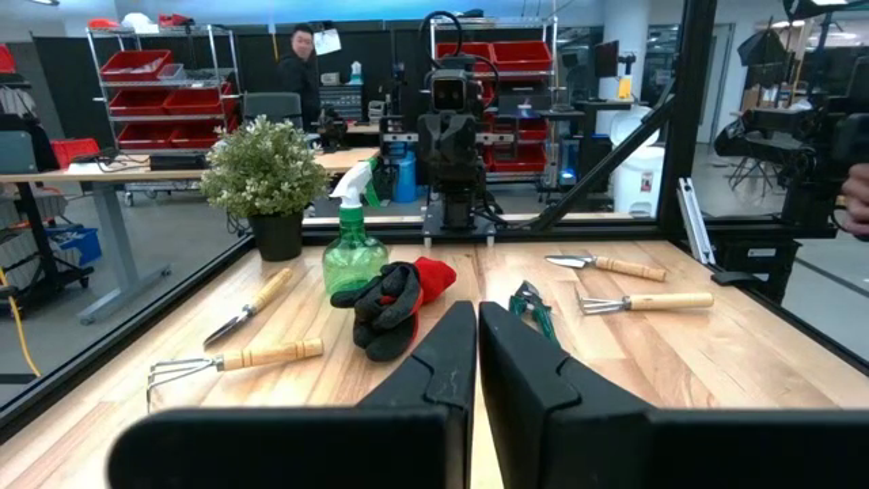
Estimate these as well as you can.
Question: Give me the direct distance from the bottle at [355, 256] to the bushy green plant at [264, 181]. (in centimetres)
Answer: Around 20.3 centimetres

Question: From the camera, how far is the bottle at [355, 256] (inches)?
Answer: Around 20.5 inches

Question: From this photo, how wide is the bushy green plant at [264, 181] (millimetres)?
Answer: Around 166 millimetres

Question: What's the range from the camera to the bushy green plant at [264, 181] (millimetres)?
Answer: Around 617 millimetres

